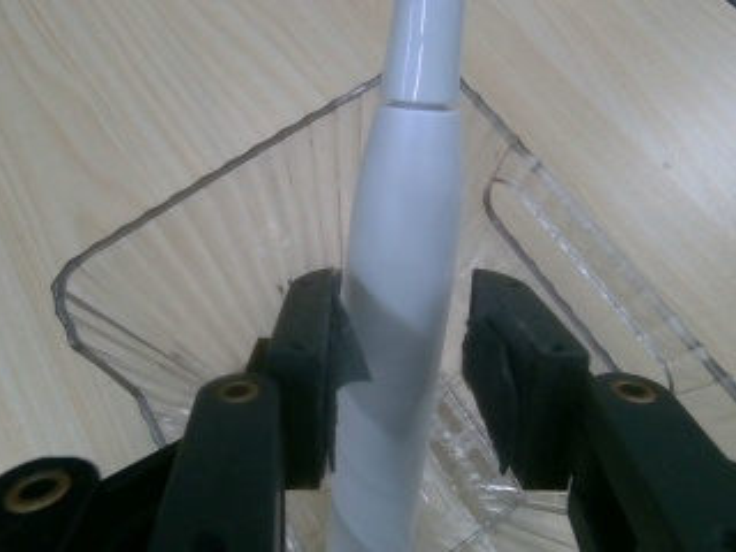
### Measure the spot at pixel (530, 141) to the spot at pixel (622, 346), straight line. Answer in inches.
About 4.1in

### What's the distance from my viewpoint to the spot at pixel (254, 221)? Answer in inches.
About 8.5in

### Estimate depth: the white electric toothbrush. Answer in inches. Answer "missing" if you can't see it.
About 3.4in

